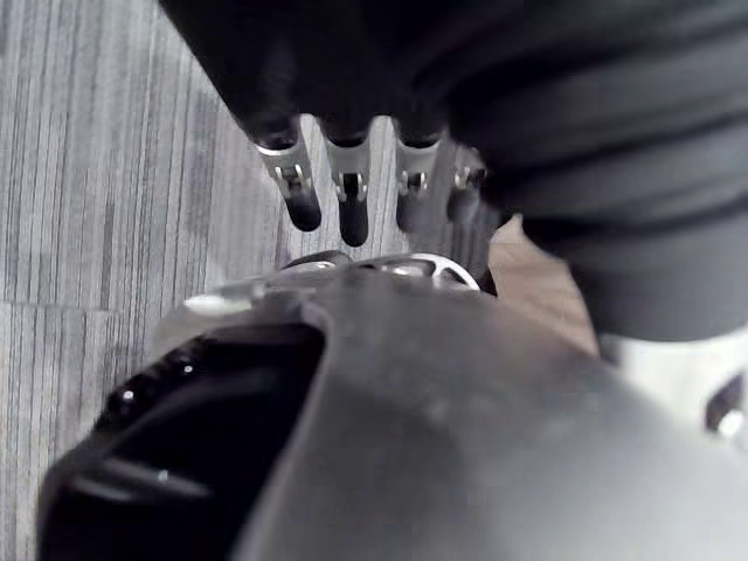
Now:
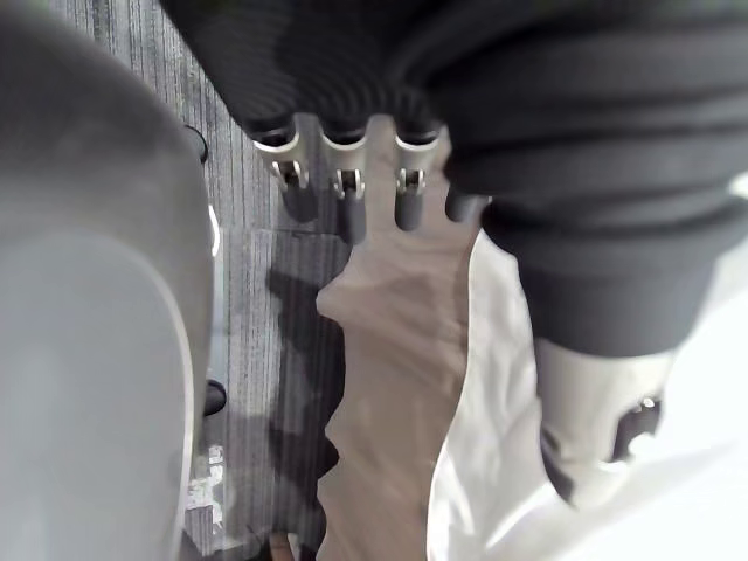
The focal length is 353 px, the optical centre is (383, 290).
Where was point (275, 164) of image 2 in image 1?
on the gripper
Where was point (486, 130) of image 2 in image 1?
on the gripper
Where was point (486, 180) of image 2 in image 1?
on the gripper
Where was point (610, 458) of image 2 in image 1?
on the gripper
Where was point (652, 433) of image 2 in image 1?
on the gripper
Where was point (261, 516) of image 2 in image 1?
out of view
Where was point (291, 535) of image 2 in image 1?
out of view
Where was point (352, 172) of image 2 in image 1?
on the gripper
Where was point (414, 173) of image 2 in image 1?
on the gripper
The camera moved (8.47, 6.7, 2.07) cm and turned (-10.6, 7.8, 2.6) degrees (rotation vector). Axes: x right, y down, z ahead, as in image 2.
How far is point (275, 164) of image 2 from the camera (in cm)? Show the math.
Match in image 1: it moves with the camera, so can't triangulate
Depth ≈ 12.3 cm
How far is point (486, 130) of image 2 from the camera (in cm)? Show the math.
Match in image 1: it moves with the camera, so can't triangulate
Depth ≈ 5.5 cm
